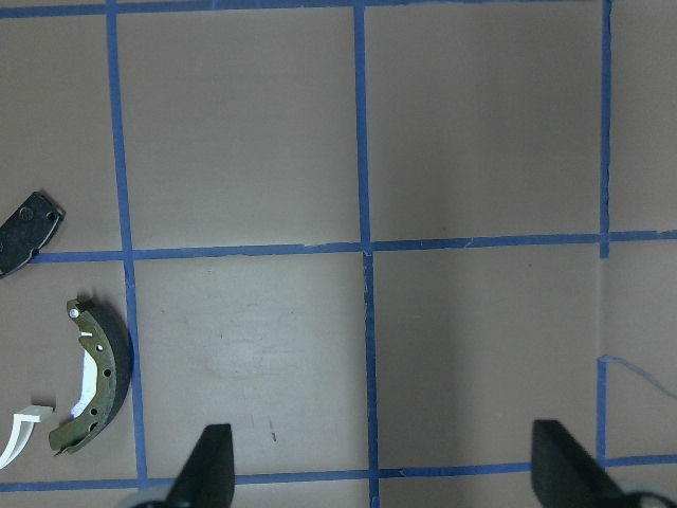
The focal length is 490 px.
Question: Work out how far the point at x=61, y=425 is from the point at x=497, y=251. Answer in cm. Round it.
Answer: 48

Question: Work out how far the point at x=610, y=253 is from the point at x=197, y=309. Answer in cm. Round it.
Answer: 42

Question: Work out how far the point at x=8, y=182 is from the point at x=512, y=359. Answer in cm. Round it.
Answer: 53

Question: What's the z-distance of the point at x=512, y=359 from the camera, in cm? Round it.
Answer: 51

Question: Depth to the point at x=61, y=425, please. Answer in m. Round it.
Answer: 0.50

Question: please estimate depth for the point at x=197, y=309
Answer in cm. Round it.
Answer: 50

